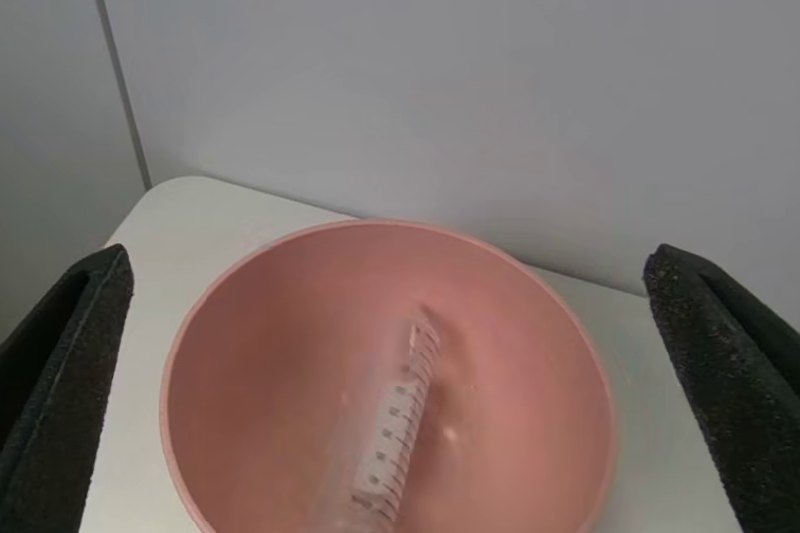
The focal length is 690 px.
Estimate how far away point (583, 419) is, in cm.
23.2
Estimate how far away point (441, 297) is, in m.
0.286
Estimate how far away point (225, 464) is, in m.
0.253
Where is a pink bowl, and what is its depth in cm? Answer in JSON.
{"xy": [273, 347], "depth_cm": 28.2}
